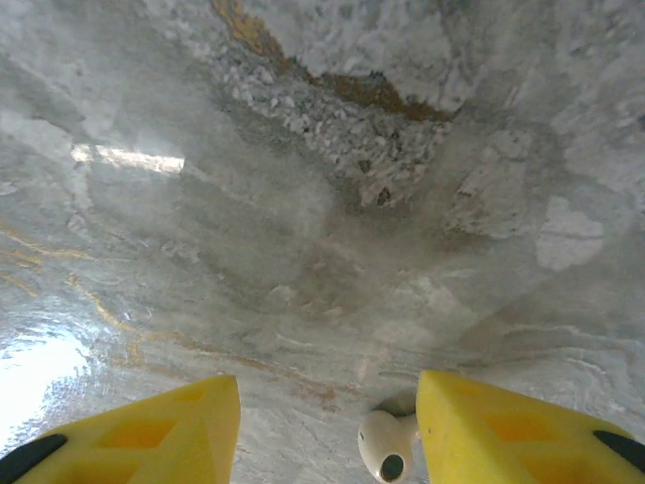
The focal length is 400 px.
To point right at the earbud, I need to shift 15 mm to the right and 18 mm down.
From the viewpoint of this photo, the earbud is 102 mm away.
